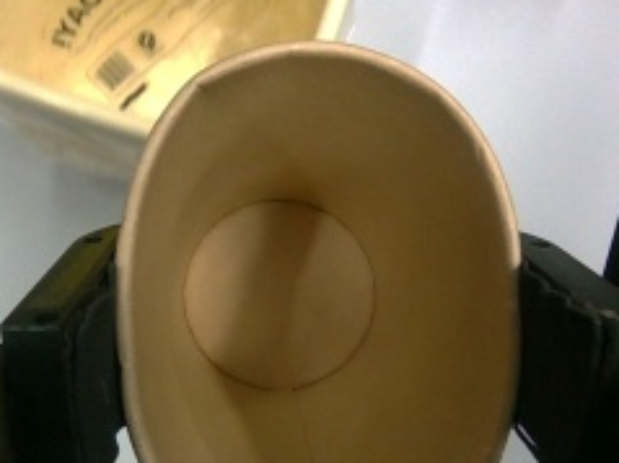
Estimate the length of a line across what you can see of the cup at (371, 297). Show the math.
Physical span ≈ 5.9 cm
Edges: (120, 297), (516, 297)
Span in the image = 516 - 120 = 396 px
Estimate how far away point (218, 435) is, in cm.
10.7
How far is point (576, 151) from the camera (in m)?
0.373
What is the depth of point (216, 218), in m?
0.150
